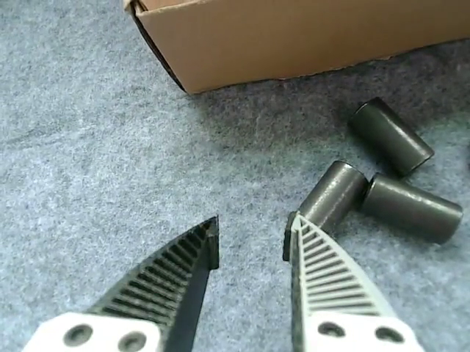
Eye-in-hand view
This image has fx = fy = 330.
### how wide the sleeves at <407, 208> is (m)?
0.017 m

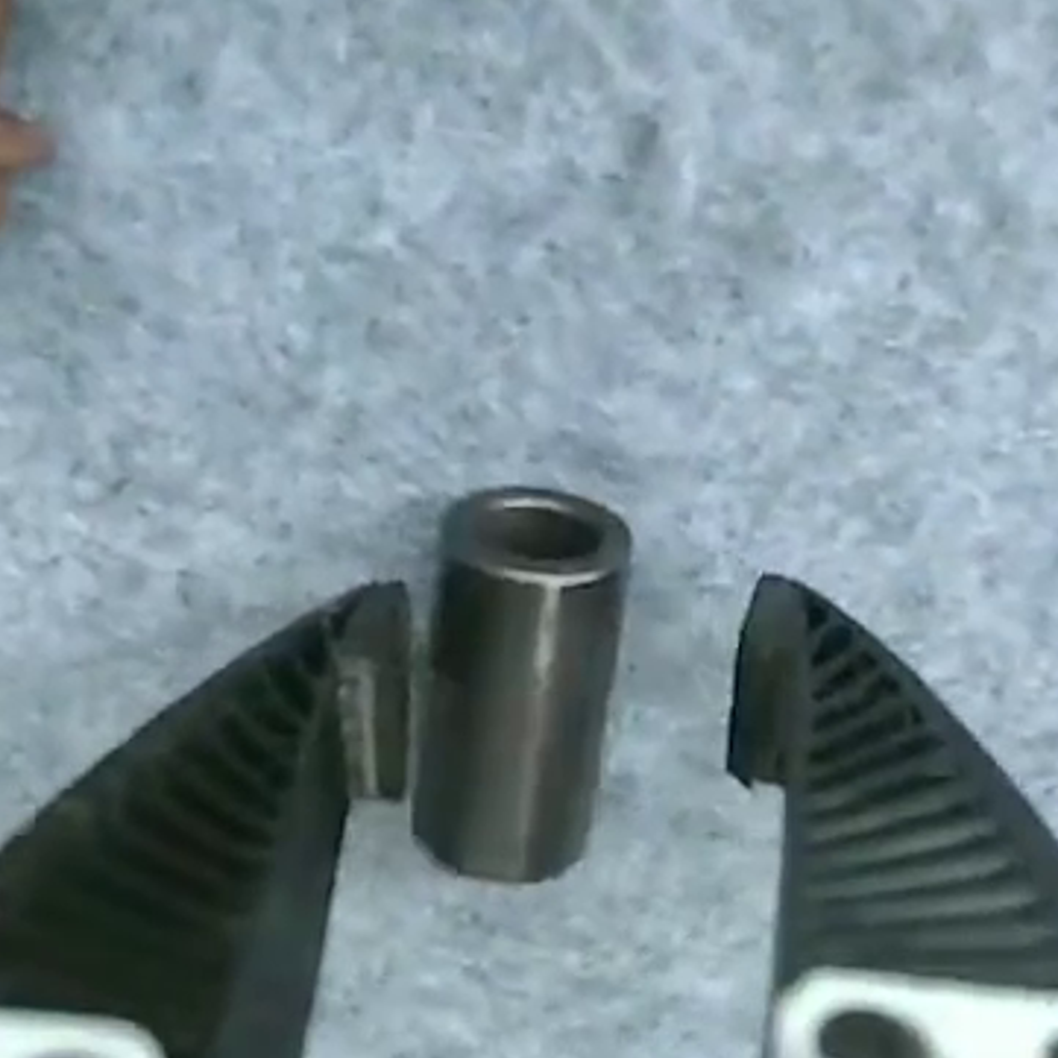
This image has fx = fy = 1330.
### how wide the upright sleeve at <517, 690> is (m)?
0.016 m

